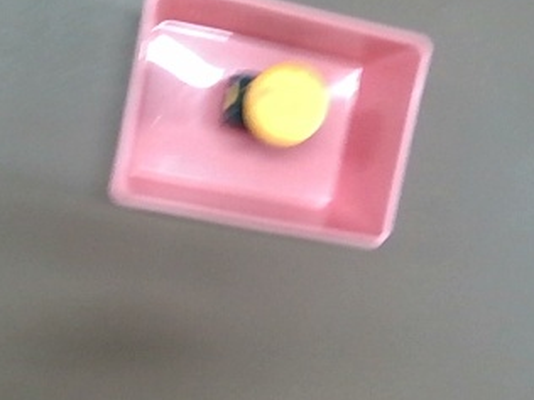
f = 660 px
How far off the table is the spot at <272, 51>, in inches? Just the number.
0.0
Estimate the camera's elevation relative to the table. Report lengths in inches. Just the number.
15.1
